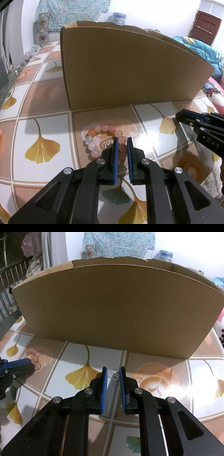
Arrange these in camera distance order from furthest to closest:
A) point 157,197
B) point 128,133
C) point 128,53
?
point 128,133 > point 128,53 > point 157,197

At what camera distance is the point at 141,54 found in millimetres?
102

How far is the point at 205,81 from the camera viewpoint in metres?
0.171

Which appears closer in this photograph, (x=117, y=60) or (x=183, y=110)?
(x=117, y=60)

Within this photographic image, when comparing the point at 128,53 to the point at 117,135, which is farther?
the point at 117,135

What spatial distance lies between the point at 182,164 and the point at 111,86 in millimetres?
152

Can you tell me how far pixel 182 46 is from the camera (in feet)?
0.700

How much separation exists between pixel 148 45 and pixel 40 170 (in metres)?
0.185

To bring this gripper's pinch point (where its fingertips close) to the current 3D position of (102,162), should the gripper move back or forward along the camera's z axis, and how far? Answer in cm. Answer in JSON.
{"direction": "back", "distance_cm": 5.5}

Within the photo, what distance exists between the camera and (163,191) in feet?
0.137

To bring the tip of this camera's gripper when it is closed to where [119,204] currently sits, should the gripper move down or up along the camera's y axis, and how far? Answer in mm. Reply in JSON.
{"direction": "down", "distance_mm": 59}

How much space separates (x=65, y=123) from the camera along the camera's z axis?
136mm

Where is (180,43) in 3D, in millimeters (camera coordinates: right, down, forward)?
(197, -207, 217)

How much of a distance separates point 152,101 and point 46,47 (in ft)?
1.553

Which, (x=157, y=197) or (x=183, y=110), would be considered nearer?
(x=157, y=197)

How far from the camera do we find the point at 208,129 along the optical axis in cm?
10.2

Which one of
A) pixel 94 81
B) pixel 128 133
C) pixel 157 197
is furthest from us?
pixel 128 133

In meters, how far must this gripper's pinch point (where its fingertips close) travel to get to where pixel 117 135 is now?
0.011

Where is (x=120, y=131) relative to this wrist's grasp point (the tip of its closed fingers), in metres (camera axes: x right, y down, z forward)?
(0.000, -0.014, 0.009)

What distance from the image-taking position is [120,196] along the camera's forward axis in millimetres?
88

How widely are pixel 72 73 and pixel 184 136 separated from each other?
19.3 centimetres

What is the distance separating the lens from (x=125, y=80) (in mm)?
130

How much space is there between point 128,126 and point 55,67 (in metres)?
0.232

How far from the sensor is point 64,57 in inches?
3.44

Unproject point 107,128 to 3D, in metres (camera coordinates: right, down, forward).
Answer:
(-0.006, 0.022, 0.139)

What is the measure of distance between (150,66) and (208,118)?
0.143m

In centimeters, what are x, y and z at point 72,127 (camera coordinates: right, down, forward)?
(-5.4, 2.0, 13.5)
